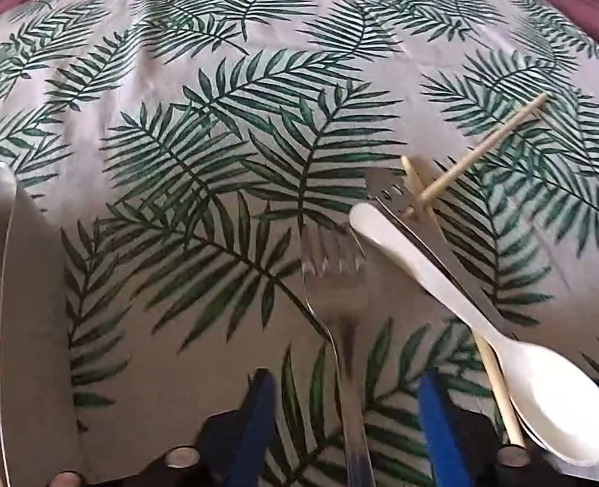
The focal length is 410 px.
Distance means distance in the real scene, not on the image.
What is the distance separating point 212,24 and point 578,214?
30.6 centimetres

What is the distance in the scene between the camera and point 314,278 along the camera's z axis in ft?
0.582

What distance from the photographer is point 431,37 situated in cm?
30.0

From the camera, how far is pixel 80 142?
22.4cm

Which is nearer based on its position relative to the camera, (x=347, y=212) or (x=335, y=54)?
(x=347, y=212)

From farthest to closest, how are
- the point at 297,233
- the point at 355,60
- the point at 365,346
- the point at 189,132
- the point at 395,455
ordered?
the point at 355,60 > the point at 189,132 > the point at 297,233 > the point at 365,346 > the point at 395,455

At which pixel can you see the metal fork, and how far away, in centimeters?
(344, 357), 15.8 centimeters

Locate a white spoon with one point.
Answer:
[490,330]

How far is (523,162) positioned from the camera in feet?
0.733

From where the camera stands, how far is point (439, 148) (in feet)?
0.737

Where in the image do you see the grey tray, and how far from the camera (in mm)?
[37,330], 130 mm

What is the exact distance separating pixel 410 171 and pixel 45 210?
202 millimetres

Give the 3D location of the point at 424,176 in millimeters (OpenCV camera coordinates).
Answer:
(67, -37, 212)

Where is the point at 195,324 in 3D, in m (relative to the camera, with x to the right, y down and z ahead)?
(-0.044, 0.033, 0.165)

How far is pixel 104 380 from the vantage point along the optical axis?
0.493ft

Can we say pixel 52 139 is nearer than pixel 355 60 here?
Yes

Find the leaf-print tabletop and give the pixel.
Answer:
[217,104]

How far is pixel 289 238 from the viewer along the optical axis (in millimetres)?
188

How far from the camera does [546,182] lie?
216 mm

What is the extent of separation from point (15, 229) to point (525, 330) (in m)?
0.220

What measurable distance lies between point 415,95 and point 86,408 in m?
0.256
